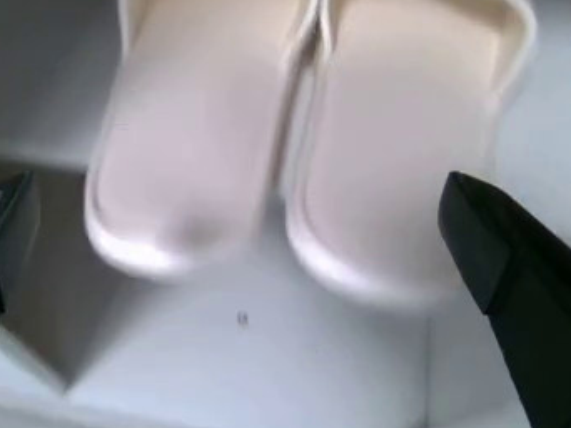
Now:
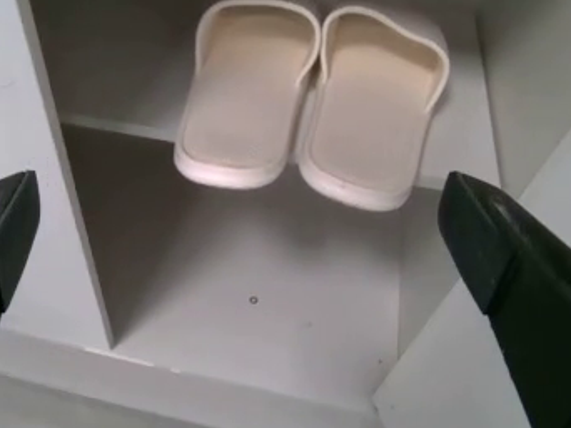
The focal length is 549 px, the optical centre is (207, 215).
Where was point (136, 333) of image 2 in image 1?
[91, 375]
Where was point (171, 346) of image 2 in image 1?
[137, 389]
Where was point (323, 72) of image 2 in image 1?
[324, 44]
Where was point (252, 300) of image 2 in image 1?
[241, 318]
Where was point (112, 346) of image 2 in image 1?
[64, 393]
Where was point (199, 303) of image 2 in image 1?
[172, 327]
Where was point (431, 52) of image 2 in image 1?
[504, 3]
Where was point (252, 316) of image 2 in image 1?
[242, 343]
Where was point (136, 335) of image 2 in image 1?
[91, 377]
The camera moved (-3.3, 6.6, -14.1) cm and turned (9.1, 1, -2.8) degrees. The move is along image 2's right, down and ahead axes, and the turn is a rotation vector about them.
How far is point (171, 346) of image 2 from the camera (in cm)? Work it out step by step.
Same point in image 1: (137, 389)
Lens distortion: small
With the camera's turn undone = (137, 389) rotated by (-9.1, -1, 2.8) degrees = (111, 487)
Shift in y = 487 - 346 = 141 px
Pixels from centre = 487 - 215 = 272 px
Depth = (focal length × move down - pixels from centre × move ahead) / shift = (549 × 6.6 - 272 × (-14.1)) / 141 = (3623.4 - (-3835.2)) / 141 = 7458.6 / 141 = 52.9 cm
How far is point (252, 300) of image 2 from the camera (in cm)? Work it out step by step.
Same point in image 1: (241, 318)
Lens distortion: small
With the camera's turn undone = (241, 318) rotated by (-9.1, -1, 2.8) degrees = (225, 413)
Shift in y = 413 - 300 = 113 px
Pixels from centre = 413 - 215 = 198 px
Depth = (focal length × move down - pixels from centre × move ahead) / shift = (549 × 6.6 - 198 × (-14.1)) / 113 = (3623.4 - (-2791.8)) / 113 = 6415.2 / 113 = 56.8 cm
